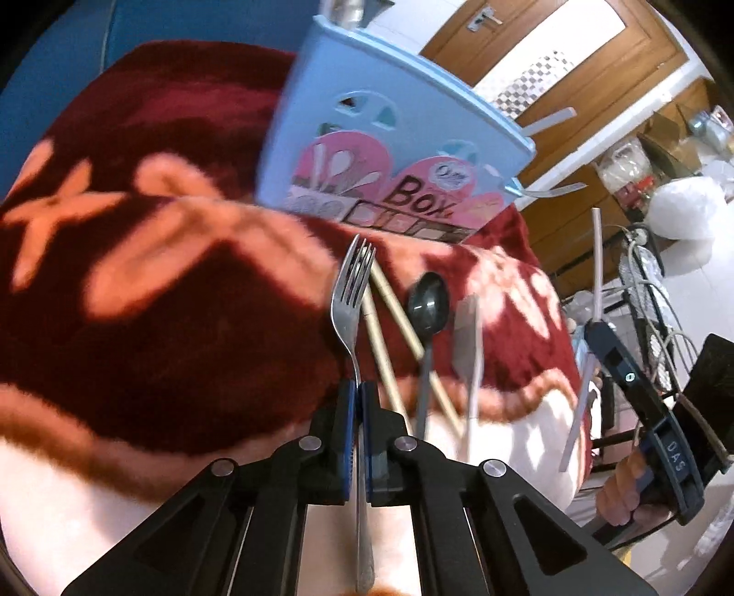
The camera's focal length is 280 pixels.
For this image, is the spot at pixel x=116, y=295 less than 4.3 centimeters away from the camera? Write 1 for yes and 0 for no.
0
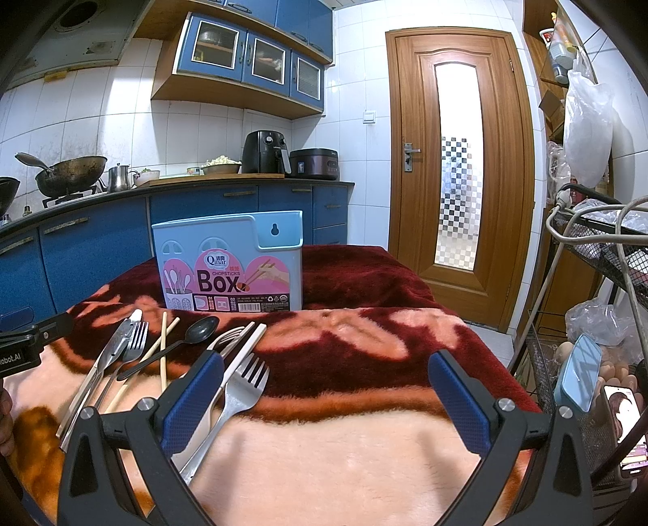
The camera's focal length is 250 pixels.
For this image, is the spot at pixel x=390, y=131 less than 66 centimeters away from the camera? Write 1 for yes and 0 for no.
0
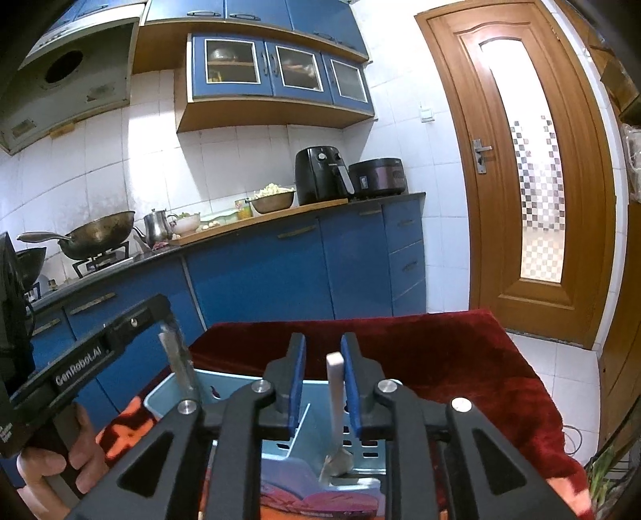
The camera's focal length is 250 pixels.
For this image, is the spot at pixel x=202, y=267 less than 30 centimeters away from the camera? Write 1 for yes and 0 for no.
0
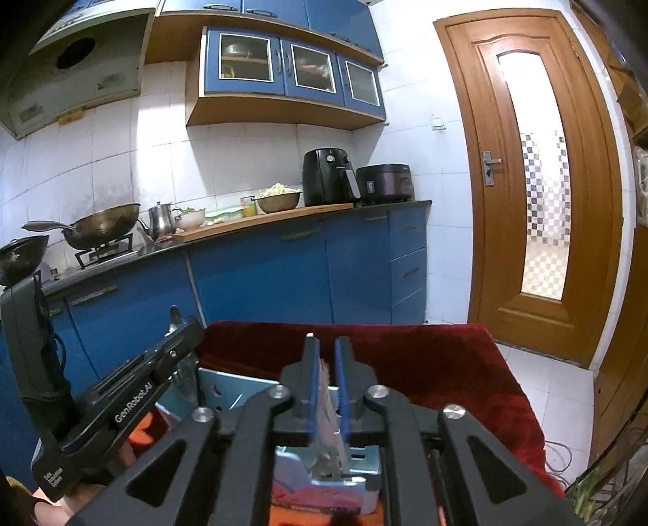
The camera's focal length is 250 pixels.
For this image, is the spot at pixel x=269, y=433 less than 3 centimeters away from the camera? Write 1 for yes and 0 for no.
0
